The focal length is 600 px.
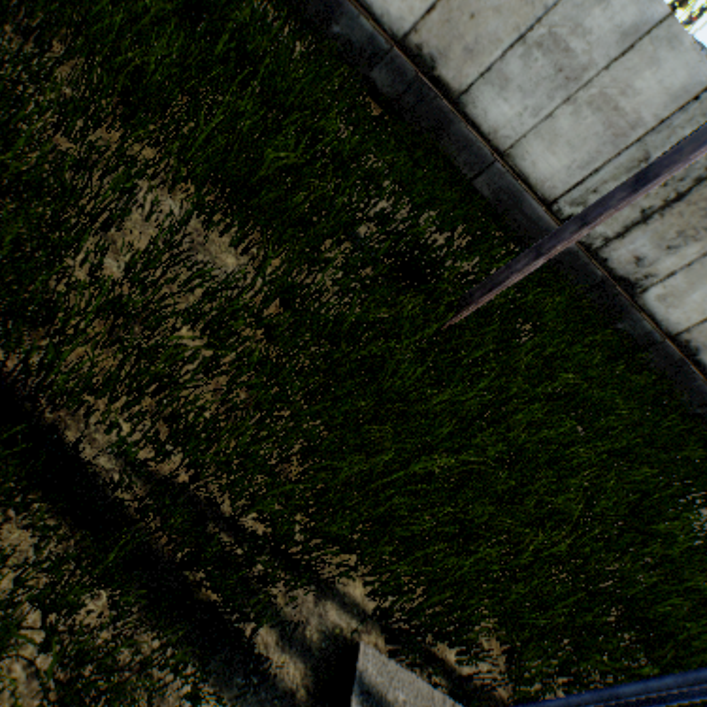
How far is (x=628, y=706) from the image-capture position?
294 centimetres

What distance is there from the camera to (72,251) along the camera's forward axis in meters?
3.96

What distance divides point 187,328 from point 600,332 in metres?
8.52

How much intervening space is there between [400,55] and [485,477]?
6664 mm

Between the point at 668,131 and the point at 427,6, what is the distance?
4121 millimetres

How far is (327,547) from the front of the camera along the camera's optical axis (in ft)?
13.6

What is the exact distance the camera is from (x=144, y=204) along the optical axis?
458 centimetres

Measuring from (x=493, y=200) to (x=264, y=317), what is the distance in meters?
6.90

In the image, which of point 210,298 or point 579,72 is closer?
point 210,298

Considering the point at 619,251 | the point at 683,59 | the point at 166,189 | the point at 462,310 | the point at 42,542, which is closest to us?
the point at 42,542

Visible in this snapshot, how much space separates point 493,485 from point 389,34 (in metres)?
6.93

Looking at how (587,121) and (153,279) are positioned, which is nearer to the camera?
(153,279)

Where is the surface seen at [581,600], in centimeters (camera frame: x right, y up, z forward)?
(212, -229, 575)

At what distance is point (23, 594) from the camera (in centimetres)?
277

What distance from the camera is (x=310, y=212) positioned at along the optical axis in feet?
19.2

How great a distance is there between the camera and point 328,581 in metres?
4.18

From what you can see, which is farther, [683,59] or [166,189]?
[683,59]

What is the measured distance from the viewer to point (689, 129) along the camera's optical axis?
9124 mm

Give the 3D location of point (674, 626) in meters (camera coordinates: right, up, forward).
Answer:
(3.28, -2.79, 6.34)

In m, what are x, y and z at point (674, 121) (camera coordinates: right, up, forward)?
(4.83, 3.52, 9.09)

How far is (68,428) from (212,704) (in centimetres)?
168

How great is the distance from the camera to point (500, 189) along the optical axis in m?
10.2

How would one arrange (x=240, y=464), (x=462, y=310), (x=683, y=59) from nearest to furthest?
(x=240, y=464) → (x=462, y=310) → (x=683, y=59)
